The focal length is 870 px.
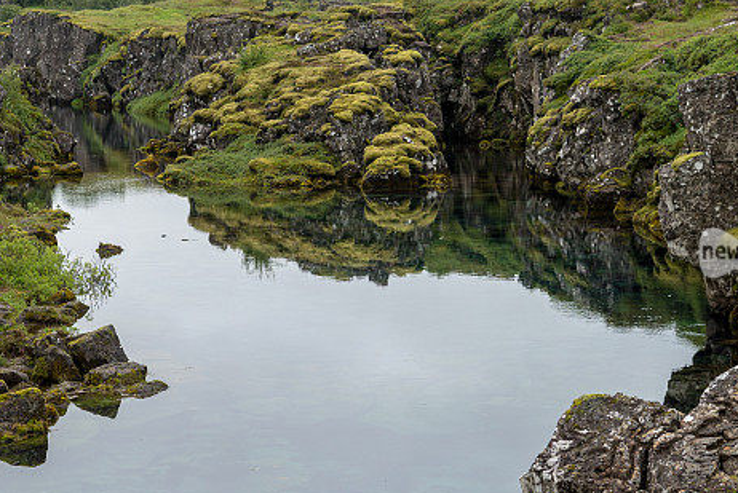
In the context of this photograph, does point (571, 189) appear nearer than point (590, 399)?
No

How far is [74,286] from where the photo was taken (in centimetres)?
4498

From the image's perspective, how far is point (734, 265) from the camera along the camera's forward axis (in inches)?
1412

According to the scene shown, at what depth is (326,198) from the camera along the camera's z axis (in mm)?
79019

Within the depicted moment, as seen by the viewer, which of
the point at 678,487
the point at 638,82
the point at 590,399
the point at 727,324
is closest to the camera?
the point at 678,487

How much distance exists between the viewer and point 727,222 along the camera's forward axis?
3804 centimetres

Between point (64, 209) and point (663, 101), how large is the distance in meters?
46.6

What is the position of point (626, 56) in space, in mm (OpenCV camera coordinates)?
(22225, -16356, 74050)

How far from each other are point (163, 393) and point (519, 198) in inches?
1862

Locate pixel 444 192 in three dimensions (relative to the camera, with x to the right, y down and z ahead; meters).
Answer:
(6.95, -4.94, 79.03)

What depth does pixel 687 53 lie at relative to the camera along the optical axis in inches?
2653

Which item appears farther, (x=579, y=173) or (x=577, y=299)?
(x=579, y=173)

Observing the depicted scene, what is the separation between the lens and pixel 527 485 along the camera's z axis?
1708 centimetres

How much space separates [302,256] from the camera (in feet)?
186

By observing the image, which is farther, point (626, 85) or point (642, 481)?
point (626, 85)

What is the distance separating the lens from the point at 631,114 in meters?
64.8

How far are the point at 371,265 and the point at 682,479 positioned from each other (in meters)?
39.3

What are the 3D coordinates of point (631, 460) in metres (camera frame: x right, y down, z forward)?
(4.89, 3.98, 15.96)

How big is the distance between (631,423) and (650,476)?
148cm

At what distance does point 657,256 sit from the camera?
170 feet

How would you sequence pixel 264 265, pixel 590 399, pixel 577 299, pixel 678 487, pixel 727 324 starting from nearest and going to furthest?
pixel 678 487
pixel 590 399
pixel 727 324
pixel 577 299
pixel 264 265

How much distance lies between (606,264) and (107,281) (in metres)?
28.3

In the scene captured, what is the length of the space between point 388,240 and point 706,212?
26.3m
